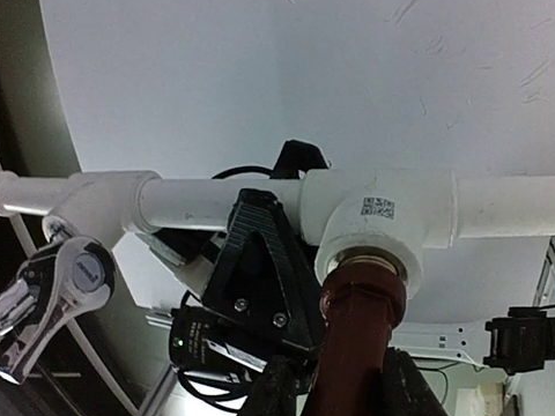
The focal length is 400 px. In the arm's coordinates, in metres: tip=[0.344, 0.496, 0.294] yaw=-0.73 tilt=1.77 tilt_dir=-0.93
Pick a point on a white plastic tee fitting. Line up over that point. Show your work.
White plastic tee fitting: at (375, 222)
Spot straight below the gripper: (346, 369)
Gap right in the picture ~ 0.049 m
Gap up in the picture ~ -0.022 m (measured in the arm's xy plane; from this camera angle, the point appears above the landing spot)
Picture right, in the arm's axes = (cos(yaw), sin(yaw)) = (cos(-0.73), sin(-0.73)) = (0.745, -0.667)
Picture up, in the arm's axes = (-sin(yaw), cos(yaw)) = (0.667, 0.745)
Move = gap right * picture right + gap up * picture up = 0.049 * (0.745, -0.667) + (-0.022) * (0.667, 0.745) = (0.022, -0.049) m
Goal = tip + move = (0.344, 0.496) + (0.022, -0.049) = (0.366, 0.447) m
Length of the move = sqrt(0.022**2 + (-0.049)**2) = 0.054 m
Lined up before the move (within 0.02 m)? 0.054 >= 0.02, so no
